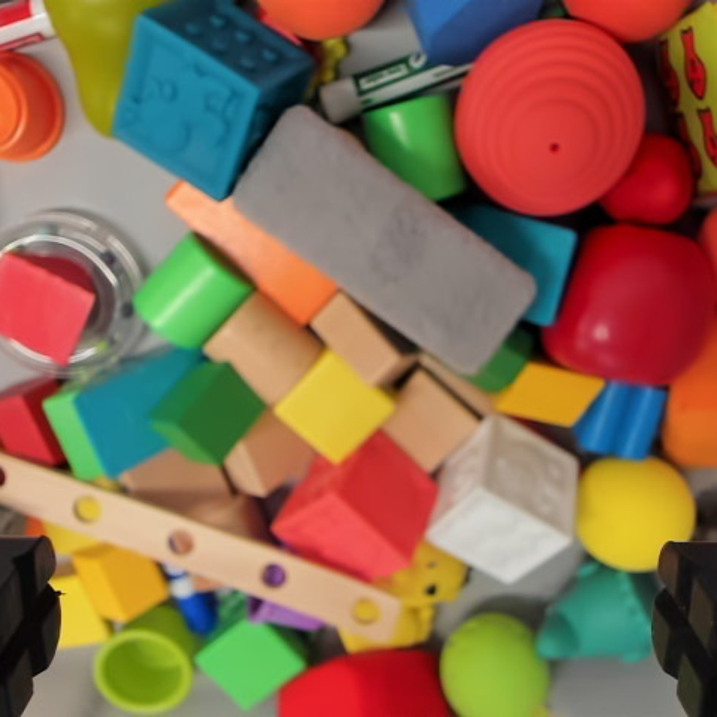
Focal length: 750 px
Looking at the grey rectangular block @ [380, 235] and the yellow ball @ [632, 513], the camera sits closer to the grey rectangular block.
Width-wise, the white embossed cube @ [505, 499] comes in at 8.1 cm.
Looking at the white embossed cube @ [505, 499] and the teal embossed cube @ [211, 87], what sits nearer the lens is the teal embossed cube.
The overall length of the grey rectangular block @ [380, 235] works out to 12.8 cm.
A gripper closing on the grey rectangular block @ [380, 235] needs an opening of about 5.1 cm.
Between the red cube @ [356, 508] and the red ridged dome @ [548, 115], the one that lies farther from the camera is the red cube.
